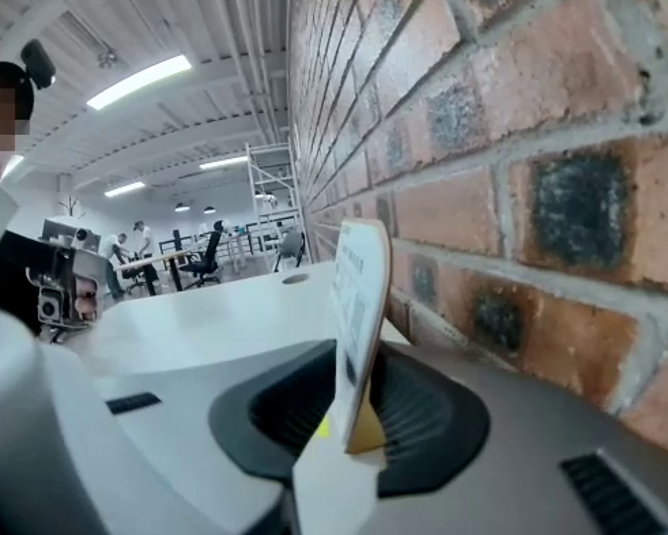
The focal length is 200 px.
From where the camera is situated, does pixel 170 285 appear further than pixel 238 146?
No

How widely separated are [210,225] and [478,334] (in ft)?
19.061

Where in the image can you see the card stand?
(361, 298)

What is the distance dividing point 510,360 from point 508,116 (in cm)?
12.8

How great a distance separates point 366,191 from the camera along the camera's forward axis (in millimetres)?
261

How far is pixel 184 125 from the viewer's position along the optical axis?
2.843 m

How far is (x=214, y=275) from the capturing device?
3.767 meters

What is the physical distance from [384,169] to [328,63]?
0.982 feet

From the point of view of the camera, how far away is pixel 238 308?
0.349 meters

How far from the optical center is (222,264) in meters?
4.676

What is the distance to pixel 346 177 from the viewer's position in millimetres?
344

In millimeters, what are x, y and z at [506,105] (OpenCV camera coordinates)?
(75, -69, 53)

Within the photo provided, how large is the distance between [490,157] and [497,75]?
1.57 inches

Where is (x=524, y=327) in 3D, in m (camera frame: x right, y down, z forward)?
(0.095, 0.034, 0.079)

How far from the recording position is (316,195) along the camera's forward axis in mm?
856

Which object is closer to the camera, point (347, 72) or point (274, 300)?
point (347, 72)

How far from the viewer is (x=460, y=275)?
0.403 feet

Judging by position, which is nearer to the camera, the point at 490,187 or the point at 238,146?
the point at 490,187
